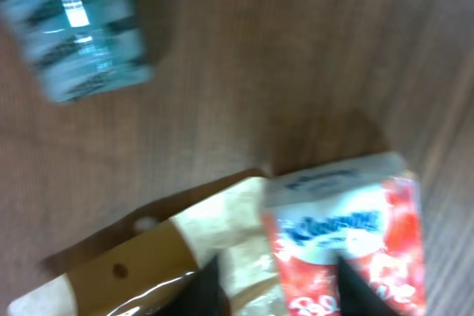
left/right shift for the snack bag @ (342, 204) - 2.1 centimeters to the right
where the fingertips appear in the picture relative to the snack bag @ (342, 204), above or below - below
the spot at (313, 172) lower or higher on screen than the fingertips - higher
